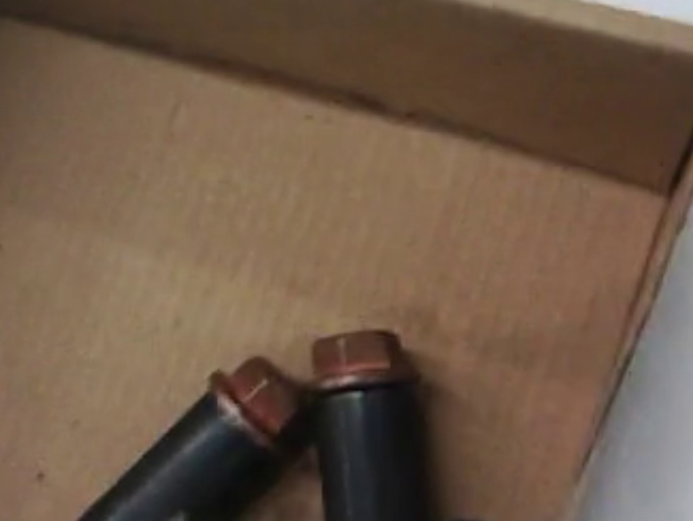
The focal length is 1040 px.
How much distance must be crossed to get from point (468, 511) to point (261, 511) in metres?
0.039

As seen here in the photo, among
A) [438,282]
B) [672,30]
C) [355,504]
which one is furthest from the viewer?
[438,282]

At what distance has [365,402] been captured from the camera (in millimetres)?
180

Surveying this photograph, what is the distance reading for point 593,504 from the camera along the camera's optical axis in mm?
190

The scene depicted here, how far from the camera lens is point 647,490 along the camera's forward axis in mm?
190

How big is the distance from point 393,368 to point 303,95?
63 mm

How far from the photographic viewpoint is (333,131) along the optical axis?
0.209m

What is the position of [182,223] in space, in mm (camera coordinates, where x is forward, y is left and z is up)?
(212, 33, 8)

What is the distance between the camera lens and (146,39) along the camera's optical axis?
216mm

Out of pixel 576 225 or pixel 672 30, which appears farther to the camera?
pixel 576 225

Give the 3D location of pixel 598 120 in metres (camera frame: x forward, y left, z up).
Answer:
(0.179, -0.043, 0.024)

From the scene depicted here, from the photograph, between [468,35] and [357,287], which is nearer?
[468,35]

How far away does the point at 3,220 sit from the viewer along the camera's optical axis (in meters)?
0.218

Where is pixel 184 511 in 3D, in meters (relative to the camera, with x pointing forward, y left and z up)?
(0.185, 0.029, -0.045)

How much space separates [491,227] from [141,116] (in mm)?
77

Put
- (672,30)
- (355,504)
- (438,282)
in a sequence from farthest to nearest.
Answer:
1. (438,282)
2. (355,504)
3. (672,30)

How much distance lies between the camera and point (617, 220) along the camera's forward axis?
19.8 cm

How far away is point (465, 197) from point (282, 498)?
0.068 meters

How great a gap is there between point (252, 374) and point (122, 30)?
0.078m

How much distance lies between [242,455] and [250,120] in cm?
7.0

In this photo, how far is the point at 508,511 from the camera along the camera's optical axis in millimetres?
190

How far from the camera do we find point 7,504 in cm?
20.5

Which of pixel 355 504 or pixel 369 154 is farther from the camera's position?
pixel 369 154
